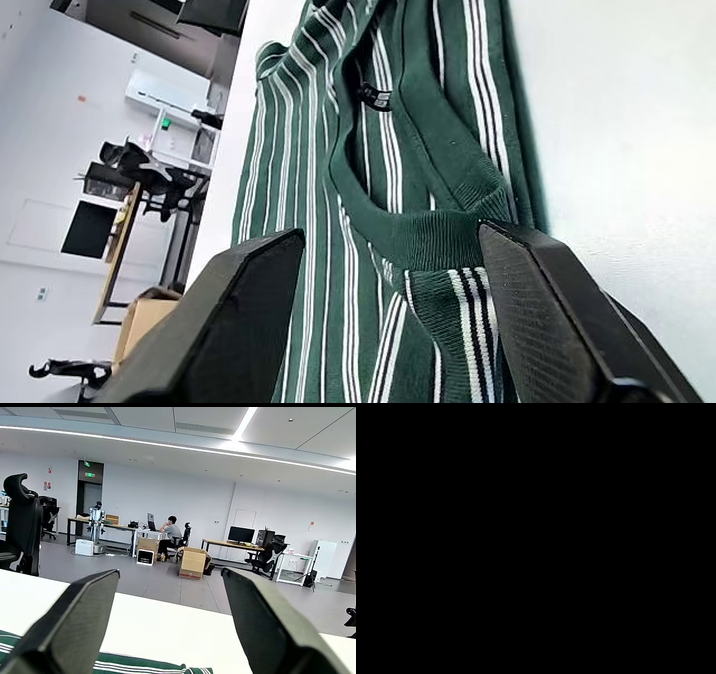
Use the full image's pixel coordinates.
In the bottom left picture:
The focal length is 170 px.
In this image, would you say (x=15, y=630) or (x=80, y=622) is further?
(x=15, y=630)

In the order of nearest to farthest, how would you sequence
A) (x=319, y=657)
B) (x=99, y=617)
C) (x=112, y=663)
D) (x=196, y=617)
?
(x=319, y=657), (x=99, y=617), (x=112, y=663), (x=196, y=617)

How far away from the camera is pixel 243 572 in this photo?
82mm

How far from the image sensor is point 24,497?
1.072 metres

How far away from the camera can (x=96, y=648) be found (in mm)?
76

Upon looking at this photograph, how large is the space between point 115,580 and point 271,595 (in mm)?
76

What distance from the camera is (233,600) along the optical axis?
0.282 ft

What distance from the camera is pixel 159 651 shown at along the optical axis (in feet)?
0.964

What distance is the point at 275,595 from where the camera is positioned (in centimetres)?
6.5

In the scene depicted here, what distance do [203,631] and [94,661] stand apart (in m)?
0.327

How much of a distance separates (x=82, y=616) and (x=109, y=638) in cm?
28.6

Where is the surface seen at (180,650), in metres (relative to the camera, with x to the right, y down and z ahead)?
(0.008, 0.173, 0.304)

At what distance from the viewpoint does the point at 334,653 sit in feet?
0.152

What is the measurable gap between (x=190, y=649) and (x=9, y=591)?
1.484ft

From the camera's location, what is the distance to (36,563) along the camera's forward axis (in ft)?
3.818

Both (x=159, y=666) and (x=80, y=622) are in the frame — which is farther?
(x=159, y=666)

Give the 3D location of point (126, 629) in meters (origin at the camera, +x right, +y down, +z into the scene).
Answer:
(-0.098, 0.150, 0.335)
